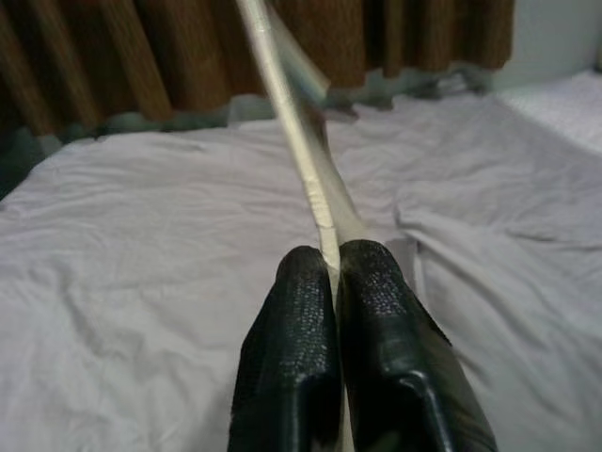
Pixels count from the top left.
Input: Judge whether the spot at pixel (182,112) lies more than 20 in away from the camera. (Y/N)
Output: Y
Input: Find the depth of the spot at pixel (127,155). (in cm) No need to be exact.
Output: 98
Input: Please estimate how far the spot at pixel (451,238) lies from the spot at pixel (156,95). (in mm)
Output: 841
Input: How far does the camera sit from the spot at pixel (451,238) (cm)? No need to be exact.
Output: 49
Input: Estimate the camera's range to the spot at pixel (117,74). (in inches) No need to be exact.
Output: 40
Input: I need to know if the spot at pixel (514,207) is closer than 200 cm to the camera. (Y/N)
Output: Y
